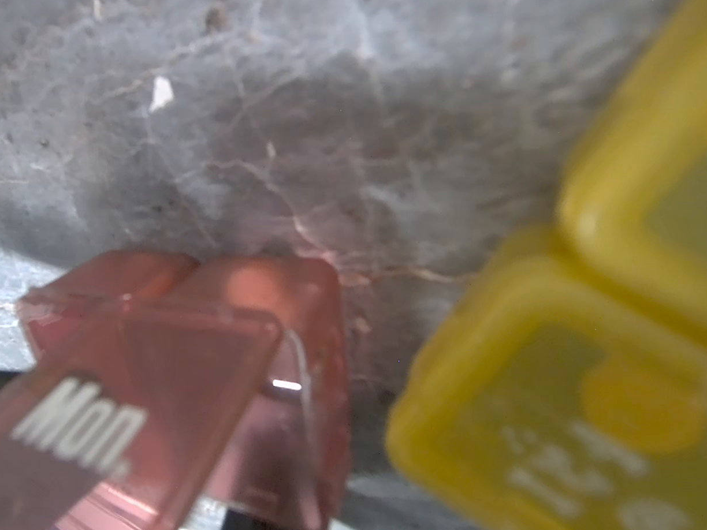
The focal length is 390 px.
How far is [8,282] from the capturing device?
0.096 meters

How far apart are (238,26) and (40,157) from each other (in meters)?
0.057

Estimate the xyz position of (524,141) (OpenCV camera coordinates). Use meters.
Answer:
(0.021, -0.015, 0.055)

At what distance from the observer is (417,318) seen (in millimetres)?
69

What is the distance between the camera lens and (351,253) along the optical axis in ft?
0.219

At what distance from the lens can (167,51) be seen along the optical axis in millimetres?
58

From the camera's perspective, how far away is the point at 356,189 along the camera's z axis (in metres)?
0.062

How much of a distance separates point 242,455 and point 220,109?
0.054 metres

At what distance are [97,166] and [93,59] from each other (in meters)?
0.020

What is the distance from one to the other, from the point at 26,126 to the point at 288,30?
6.4cm

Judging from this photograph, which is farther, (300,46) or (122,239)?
(122,239)

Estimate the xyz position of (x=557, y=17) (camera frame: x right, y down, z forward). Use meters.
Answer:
(0.022, -0.026, 0.048)

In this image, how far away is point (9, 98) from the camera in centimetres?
6.9

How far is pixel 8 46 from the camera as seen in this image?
0.064m

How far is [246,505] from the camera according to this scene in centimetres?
6.8

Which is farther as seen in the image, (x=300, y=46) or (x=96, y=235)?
(x=96, y=235)

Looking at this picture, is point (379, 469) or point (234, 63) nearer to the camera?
point (234, 63)
